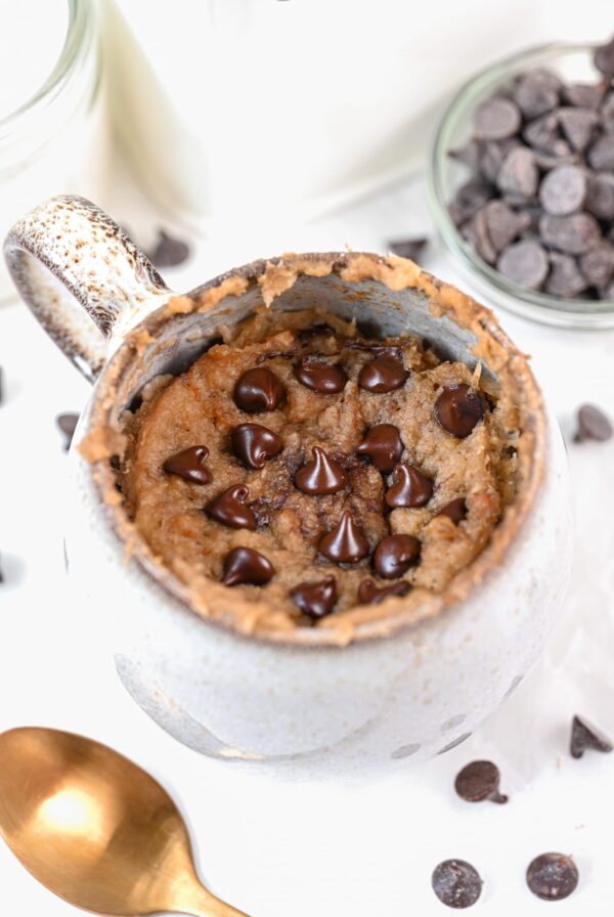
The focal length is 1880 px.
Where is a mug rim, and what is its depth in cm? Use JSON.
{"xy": [286, 280], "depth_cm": 33.2}
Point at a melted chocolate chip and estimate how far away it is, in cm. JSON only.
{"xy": [459, 409], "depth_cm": 33.8}
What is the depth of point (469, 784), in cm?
38.2
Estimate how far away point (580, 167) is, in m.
0.45
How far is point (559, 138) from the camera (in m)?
0.45
